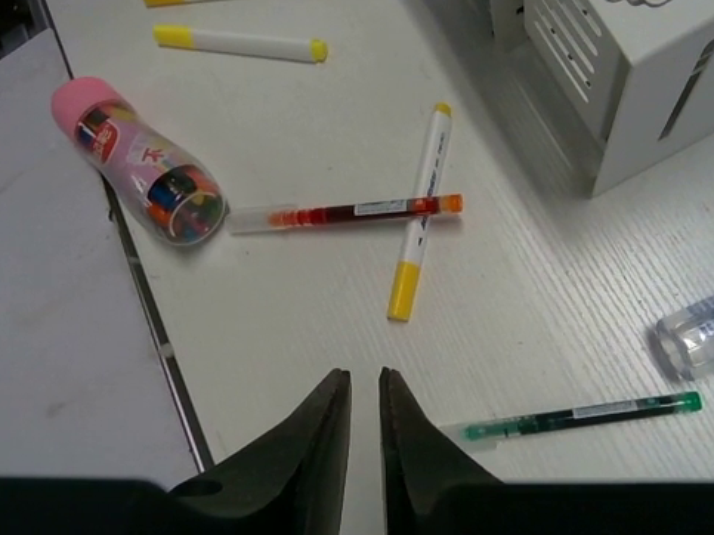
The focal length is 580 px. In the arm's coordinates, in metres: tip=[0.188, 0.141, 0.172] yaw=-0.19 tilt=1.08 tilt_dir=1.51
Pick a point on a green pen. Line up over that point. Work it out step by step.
Green pen: at (652, 407)
Going straight down, the gripper lands at: (448, 404)
Error right in the image ≈ 0.098 m
Error up in the image ≈ -0.002 m
Image right, in the arm's axes = (cos(yaw), sin(yaw)) = (cos(-0.19), sin(-0.19)) = (0.982, -0.189)
Image up, in the arm's axes = (-sin(yaw), cos(yaw)) = (0.189, 0.982)
Move = error right × image right + error up × image up = 0.098 × (0.982, -0.189) + (-0.002) × (0.189, 0.982) = (0.096, -0.020) m
Target = tip + move = (0.188, 0.141) + (0.096, -0.020) = (0.284, 0.121) m
Length of the move = √(0.096² + (-0.020)²) = 0.098 m
Lined up already (within 0.02 m)? 0.098 ≥ 0.02, so no
